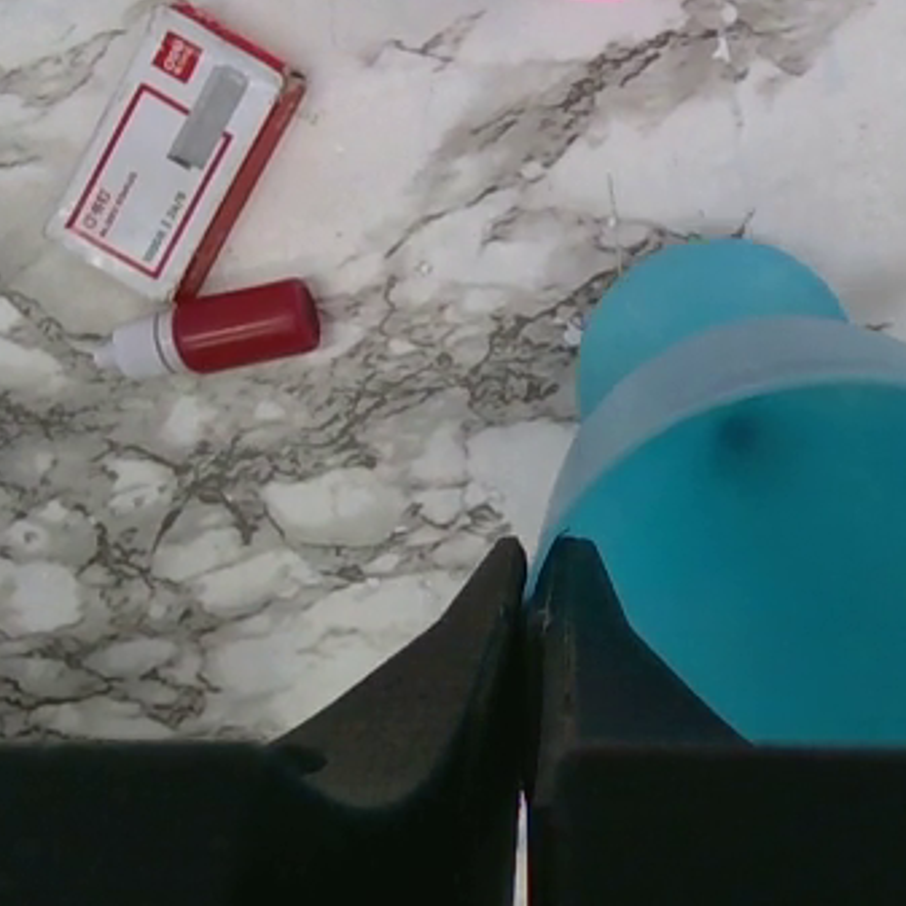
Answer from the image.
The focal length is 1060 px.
Operator: So how long's the small red-and-white box at pixel (181, 149)?
Robot: around 6.9 centimeters
Operator: Length of the red-capped vial at pixel (219, 329) (longest side)?
Robot: It measures roughly 5.6 centimeters.
Operator: Set the gripper width for the red-capped vial at pixel (219, 329): how wide is it?
Robot: Looks like 2.0 centimeters.
Operator: Jaw opening for the small red-and-white box at pixel (181, 149)?
Robot: Looks like 4.1 centimeters.
Operator: How far is the small red-and-white box at pixel (181, 149) from where the picture was taken?
Robot: That's 26.9 centimeters.
Operator: What's the depth to the red-capped vial at pixel (219, 329)?
Robot: Roughly 27.4 centimeters.
